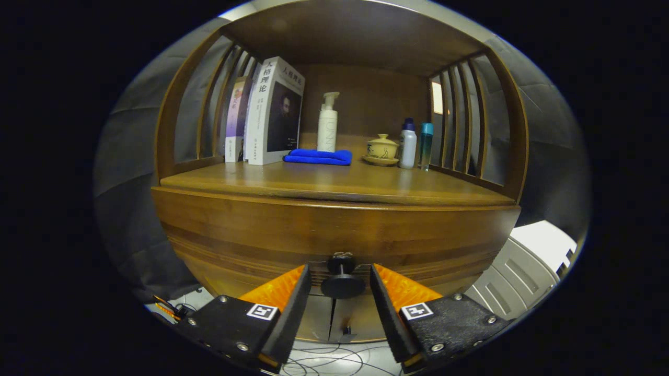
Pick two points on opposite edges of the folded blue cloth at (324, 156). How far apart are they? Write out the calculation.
Actual size ≈ 13.9 cm
Edges: (284, 156), (352, 157)
Apparent size = √((352 - 284)² + (157 - 156)²) = 68 px
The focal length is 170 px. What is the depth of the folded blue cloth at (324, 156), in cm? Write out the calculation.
Depth = focal length · actual size / apparent size = 170 · 13.9 / 68 = 34.8 cm
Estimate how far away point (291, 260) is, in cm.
15.2
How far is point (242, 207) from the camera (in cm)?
13.5
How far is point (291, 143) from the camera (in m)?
0.377
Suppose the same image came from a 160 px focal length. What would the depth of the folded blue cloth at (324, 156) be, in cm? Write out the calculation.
Depth = focal length · actual size / apparent size = 160 · 13.9 / 68 = 32.7 cm
